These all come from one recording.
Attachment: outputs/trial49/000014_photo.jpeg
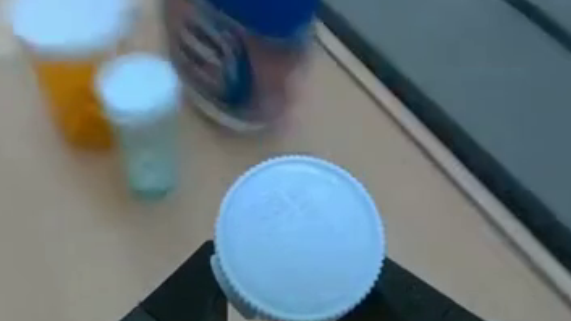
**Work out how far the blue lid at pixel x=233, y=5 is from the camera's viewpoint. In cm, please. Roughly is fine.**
It's about 18cm away.

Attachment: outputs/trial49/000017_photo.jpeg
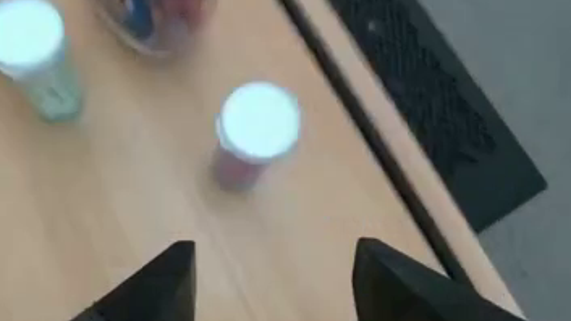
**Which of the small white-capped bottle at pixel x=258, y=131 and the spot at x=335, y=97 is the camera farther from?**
It's the spot at x=335, y=97.

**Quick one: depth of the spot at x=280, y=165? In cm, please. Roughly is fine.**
Looks like 23cm.

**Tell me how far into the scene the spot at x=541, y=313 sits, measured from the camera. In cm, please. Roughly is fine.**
Its depth is about 118cm.

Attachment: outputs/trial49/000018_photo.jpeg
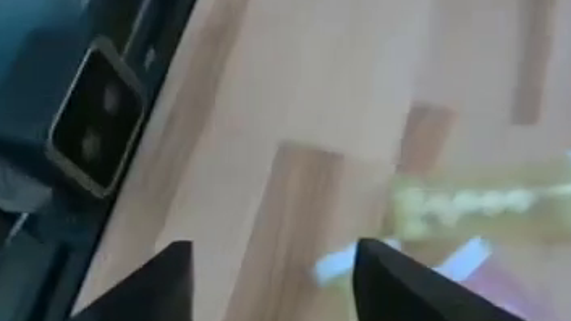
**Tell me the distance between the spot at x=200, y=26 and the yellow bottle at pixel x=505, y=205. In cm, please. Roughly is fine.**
I get 14cm.

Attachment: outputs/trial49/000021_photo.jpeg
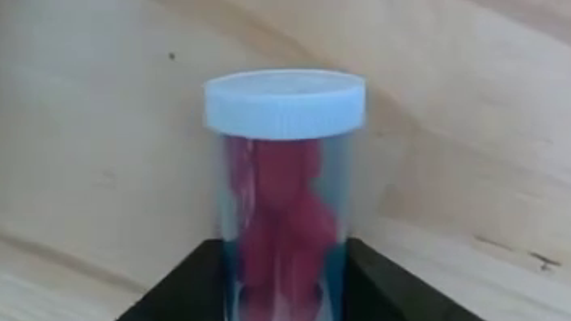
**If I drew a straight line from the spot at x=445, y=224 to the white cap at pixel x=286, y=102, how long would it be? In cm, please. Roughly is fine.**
My estimate is 5cm.

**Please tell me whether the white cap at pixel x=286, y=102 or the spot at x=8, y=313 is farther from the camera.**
The spot at x=8, y=313 is more distant.

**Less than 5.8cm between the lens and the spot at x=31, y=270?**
Nope

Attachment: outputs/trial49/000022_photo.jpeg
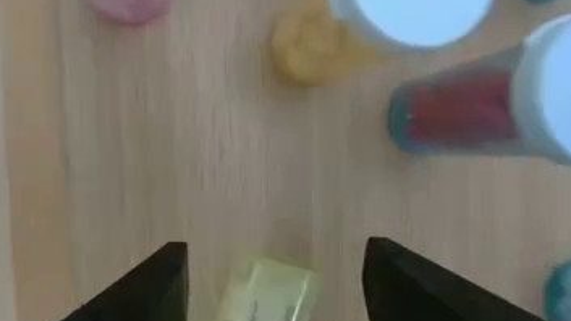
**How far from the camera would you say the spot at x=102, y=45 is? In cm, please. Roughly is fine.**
Roughly 13cm from the viewpoint.

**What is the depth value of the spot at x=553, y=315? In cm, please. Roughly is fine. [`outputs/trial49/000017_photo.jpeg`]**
118cm, roughly.

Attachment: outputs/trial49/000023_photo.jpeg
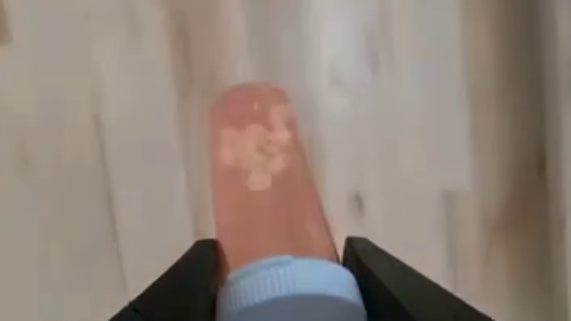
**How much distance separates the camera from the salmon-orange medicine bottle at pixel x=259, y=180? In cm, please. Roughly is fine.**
11cm.

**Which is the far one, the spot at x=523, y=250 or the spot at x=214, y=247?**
The spot at x=523, y=250 is deeper.

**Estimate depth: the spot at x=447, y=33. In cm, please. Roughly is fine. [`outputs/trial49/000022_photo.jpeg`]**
It's about 9cm away.

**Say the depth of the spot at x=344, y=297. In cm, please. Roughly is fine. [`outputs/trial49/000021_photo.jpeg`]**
I'd say 10cm.

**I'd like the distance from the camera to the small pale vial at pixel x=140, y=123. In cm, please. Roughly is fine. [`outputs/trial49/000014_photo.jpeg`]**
The depth is 17cm.

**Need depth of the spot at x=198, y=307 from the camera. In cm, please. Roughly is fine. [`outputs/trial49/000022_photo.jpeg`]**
Maybe 14cm.

